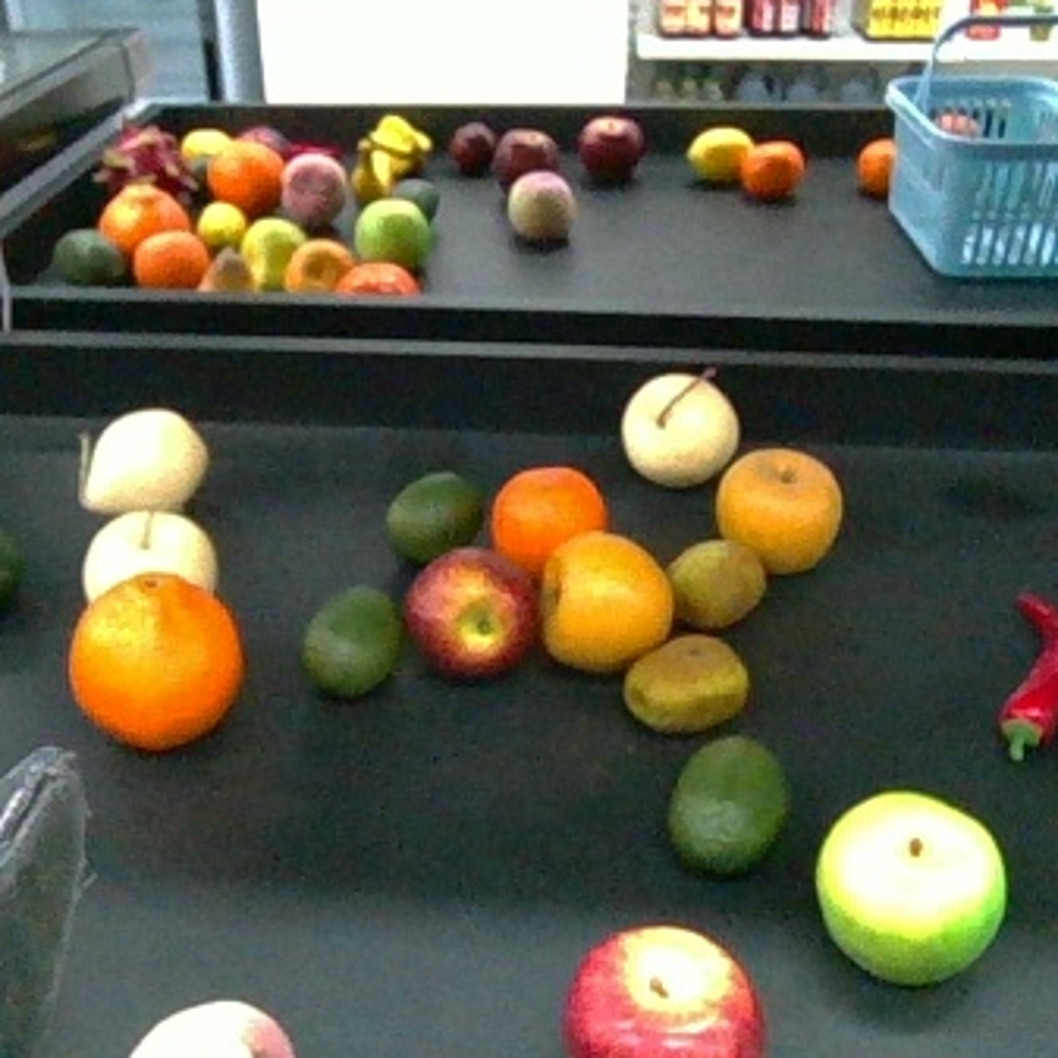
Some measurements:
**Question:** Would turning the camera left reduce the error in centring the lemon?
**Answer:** no

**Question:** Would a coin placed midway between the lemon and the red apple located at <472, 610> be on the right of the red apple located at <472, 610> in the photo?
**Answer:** yes

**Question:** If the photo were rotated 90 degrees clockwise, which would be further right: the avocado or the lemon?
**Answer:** the lemon

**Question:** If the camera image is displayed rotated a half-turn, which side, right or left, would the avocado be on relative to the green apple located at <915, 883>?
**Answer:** right

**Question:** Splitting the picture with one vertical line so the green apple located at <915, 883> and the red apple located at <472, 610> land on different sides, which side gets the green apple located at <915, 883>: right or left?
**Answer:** right

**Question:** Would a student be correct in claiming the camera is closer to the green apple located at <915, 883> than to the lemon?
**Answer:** yes

